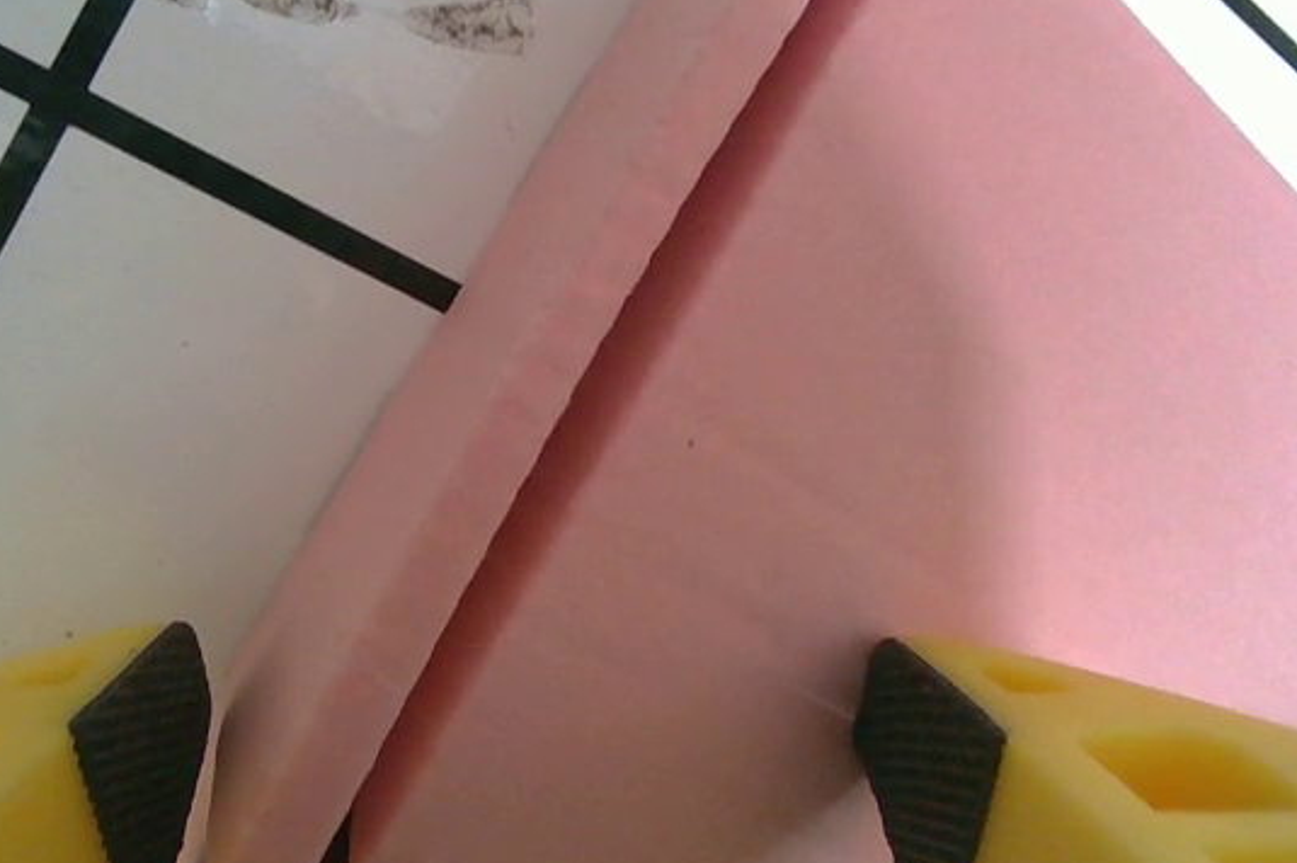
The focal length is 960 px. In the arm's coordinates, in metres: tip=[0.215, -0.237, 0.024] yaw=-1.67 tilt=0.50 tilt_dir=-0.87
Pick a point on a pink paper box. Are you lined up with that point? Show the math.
Pink paper box: at (878, 311)
Where the gripper would land: (535, 672)
Offset right in the image: about 0.027 m
Offset up in the image: about 0.036 m
Image right, in the arm's axes = (cos(yaw), sin(yaw)) = (cos(-1.67), sin(-1.67)) = (-0.099, -0.995)
Image up, in the arm's axes = (-sin(yaw), cos(yaw)) = (0.995, -0.099)
Move = offset right * image right + offset up * image up = 0.027 * (-0.099, -0.995) + 0.036 * (0.995, -0.099) = (0.033, -0.030) m
Target = tip + move = (0.215, -0.237) + (0.033, -0.030) = (0.248, -0.267) m
Length of the move = sqrt(0.033^2 + (-0.030)^2) = 0.045 m
Lined up (within 0.02 m)? 0.045 >= 0.02, so no
